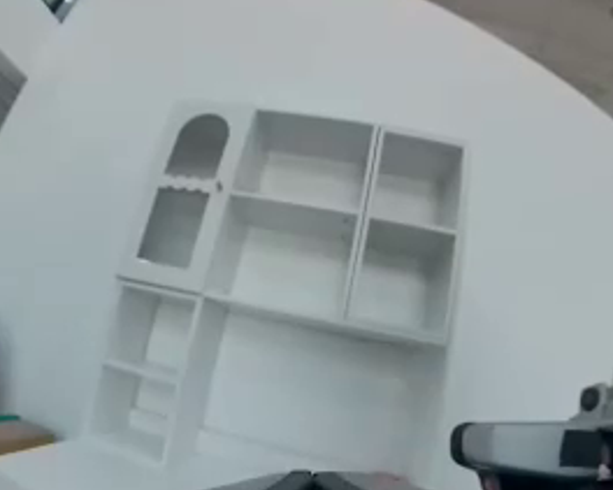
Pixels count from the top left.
> Distance from camera to the spot at pixel (351, 107): does it exceed 1.1 meters? Reply YES or NO.
YES
> The spot at pixel (226, 370) to the spot at pixel (423, 203), how far?
0.92 meters
> The spot at pixel (226, 370) vs the spot at pixel (22, 73), which is nearer the lens?
the spot at pixel (226, 370)
> Please tell me the depth of the spot at pixel (300, 249) as seen from the camera.
1.23 meters
> How far off is the spot at pixel (42, 45) from the spot at pixel (300, 249)?
2.13 meters
> Say which is more distant from the camera: the spot at pixel (42, 45) or the spot at pixel (423, 203).
the spot at pixel (42, 45)
